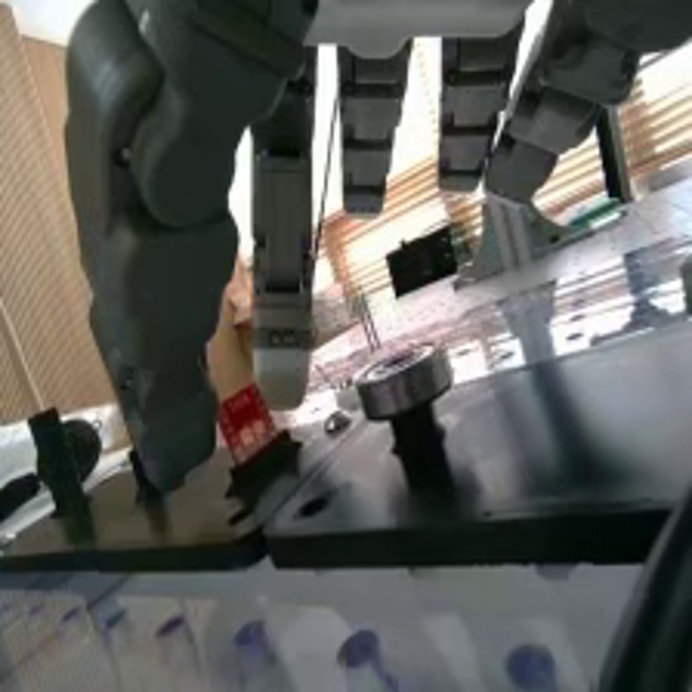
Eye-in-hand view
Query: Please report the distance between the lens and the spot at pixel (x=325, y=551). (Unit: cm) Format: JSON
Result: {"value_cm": 8.7}
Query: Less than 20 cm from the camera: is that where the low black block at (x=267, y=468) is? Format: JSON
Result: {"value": true}
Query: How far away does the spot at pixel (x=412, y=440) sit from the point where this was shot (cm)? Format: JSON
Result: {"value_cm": 10.4}
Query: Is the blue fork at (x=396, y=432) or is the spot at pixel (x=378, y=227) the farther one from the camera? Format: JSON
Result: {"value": null}
